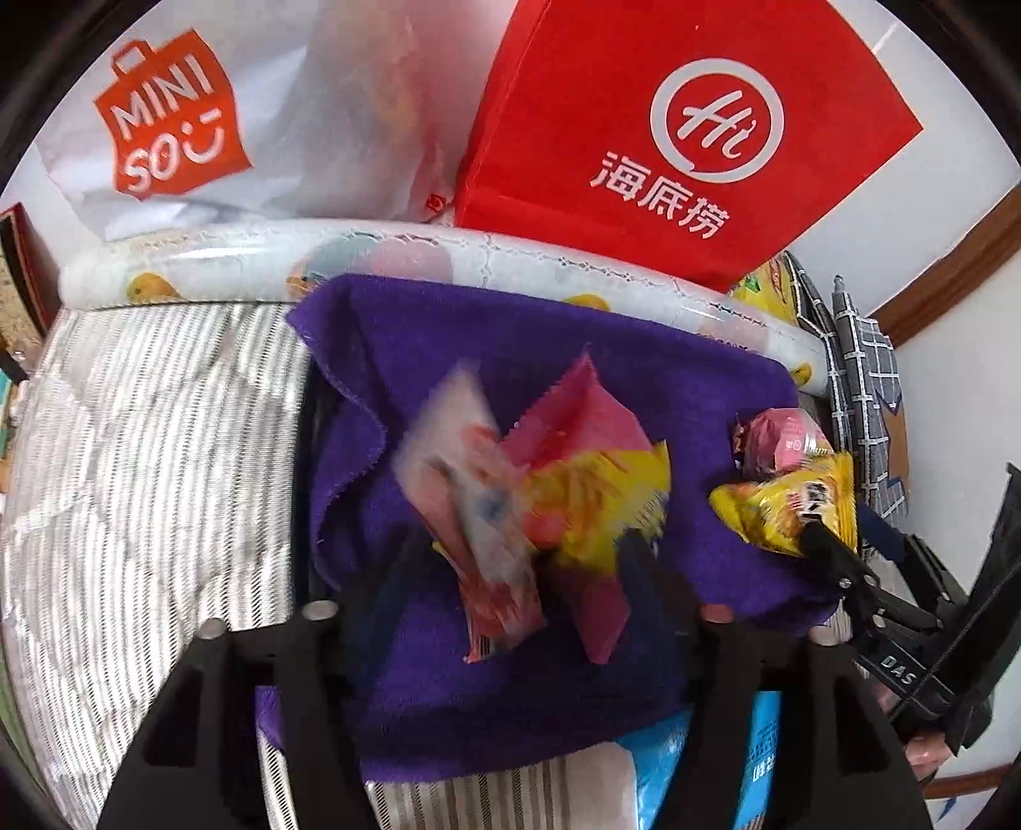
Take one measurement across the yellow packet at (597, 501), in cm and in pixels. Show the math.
Real span ~ 4.5 cm
Edge pixels: (591, 451), (607, 574)
Span in the image = sqrt((607 - 591)**2 + (574 - 451)**2) = 124 px
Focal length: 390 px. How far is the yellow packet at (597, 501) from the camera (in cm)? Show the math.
Distance = focal length * real span / span in the image = 390 * 4.5 / 124 = 14.2 cm
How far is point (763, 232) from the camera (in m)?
0.21
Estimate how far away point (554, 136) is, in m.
0.17
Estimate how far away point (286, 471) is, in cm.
15.5
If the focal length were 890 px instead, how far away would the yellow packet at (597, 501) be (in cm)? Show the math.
Distance = focal length * real span / span in the image = 890 * 4.5 / 124 = 32.3 cm
